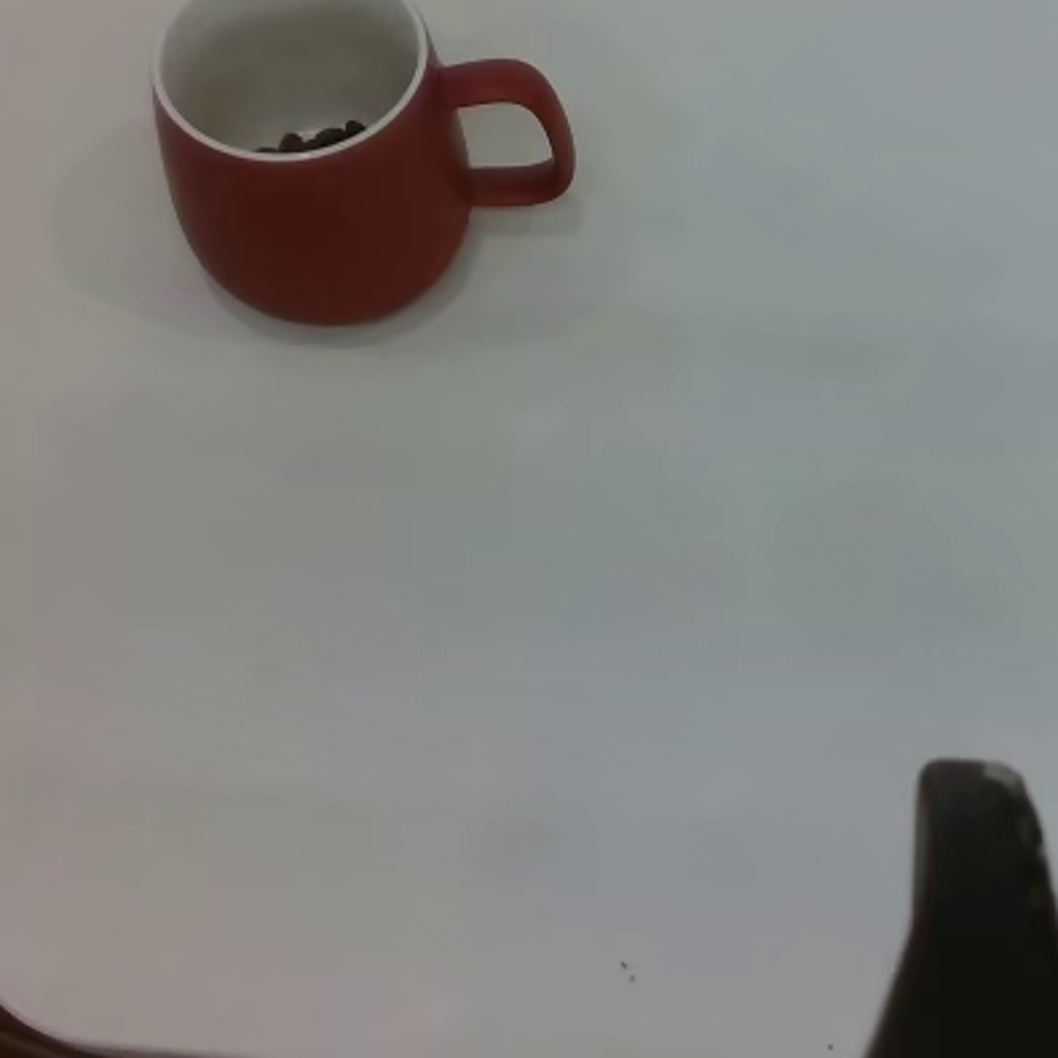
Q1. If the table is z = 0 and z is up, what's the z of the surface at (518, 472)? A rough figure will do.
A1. Roughly 0.00m.

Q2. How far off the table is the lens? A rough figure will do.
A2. Roughly 0.46m.

